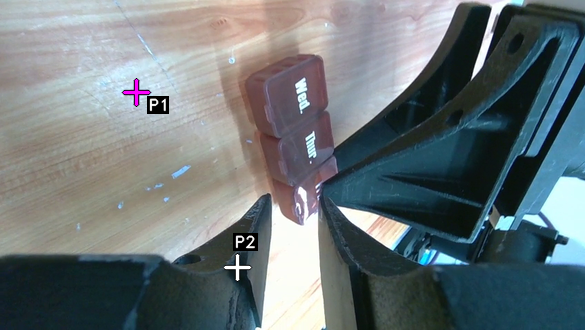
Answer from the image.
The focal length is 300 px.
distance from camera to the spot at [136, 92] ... 4.2 in
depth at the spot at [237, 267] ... 2.6 in
